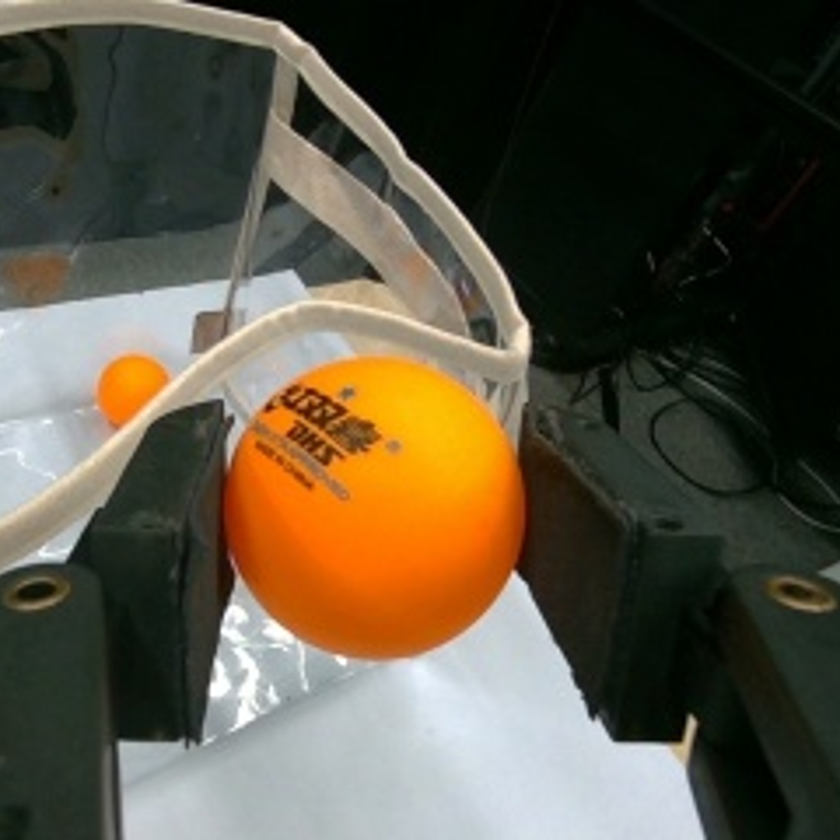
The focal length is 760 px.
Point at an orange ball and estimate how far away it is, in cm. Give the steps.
Position in the image: (134, 376)
Edge pixels: (102, 408), (151, 359)
Size in pixels = √((151 − 102)² + (408 − 359)²) = 69 px
Physical size ≈ 3.7 cm
Depth = focal length × physical size ÷ size in pixels = 760 × 3.7 ÷ 69 = 40.8 cm
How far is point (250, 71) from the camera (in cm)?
31.7
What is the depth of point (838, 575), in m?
1.38
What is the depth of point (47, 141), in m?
0.32
